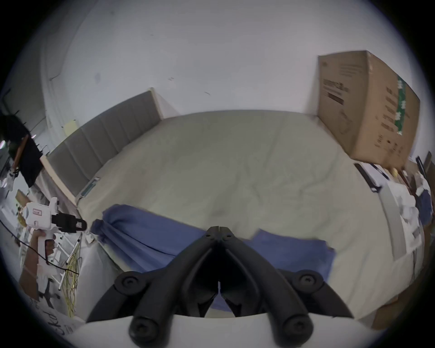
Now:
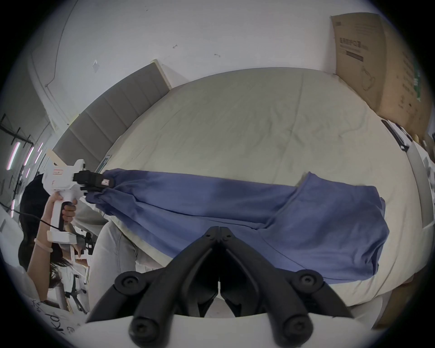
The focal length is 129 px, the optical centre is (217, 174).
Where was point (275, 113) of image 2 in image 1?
[246, 168]
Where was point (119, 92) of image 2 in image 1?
[114, 116]
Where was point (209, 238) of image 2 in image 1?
on the gripper
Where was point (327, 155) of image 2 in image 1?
[283, 211]
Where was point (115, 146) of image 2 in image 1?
[104, 169]
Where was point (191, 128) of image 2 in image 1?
[173, 172]
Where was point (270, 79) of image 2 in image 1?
[252, 125]
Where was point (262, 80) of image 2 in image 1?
[243, 127]
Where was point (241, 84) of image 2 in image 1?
[224, 129]
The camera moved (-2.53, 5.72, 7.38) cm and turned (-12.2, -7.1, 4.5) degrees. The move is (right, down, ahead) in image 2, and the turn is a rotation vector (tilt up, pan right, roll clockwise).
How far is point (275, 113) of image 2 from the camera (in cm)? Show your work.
In image 1: (246, 168)
Lens distortion: too large to triangulate
Depth: about 32.4 cm
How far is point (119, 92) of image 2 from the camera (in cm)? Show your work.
In image 1: (114, 116)
Lens distortion: too large to triangulate
Depth: about 64.6 cm
